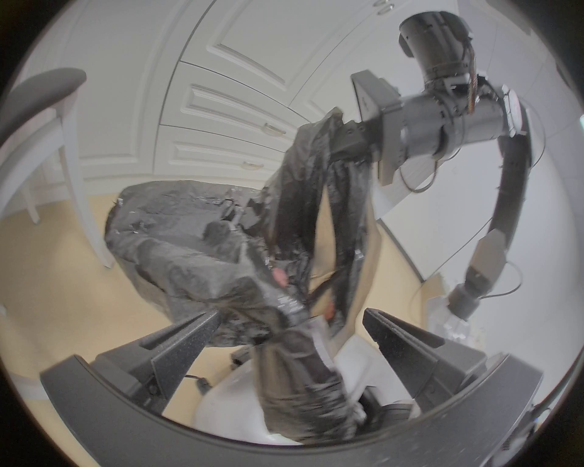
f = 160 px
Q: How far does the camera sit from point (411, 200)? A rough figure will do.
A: 170 centimetres
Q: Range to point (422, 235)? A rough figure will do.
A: 161 centimetres
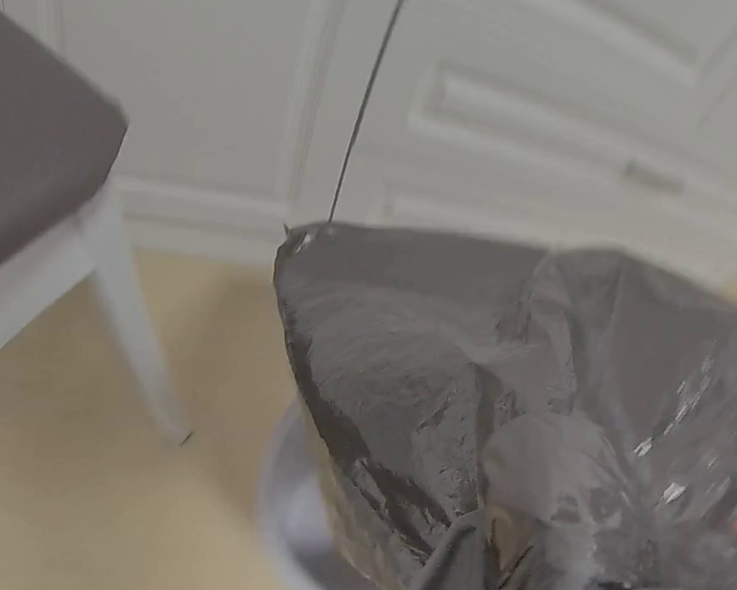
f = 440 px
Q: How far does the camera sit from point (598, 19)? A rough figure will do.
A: 35 centimetres
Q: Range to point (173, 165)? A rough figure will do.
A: 53 centimetres
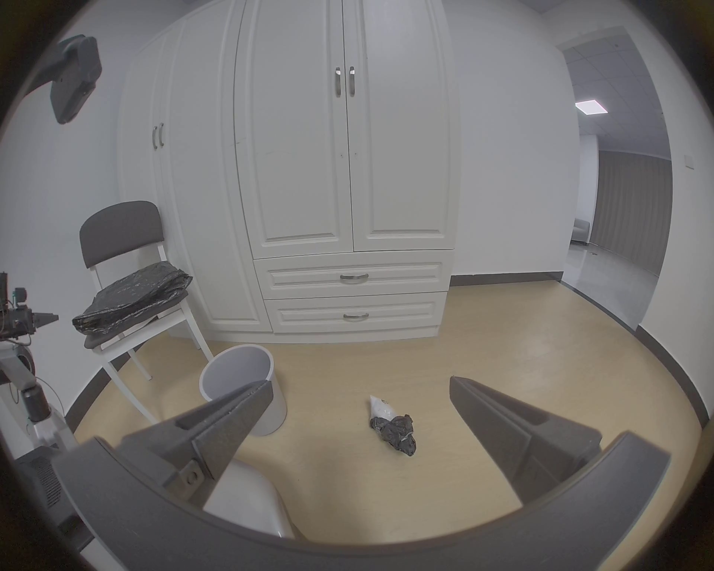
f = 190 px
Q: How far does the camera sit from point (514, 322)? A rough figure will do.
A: 94 centimetres
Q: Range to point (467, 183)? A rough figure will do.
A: 107 centimetres
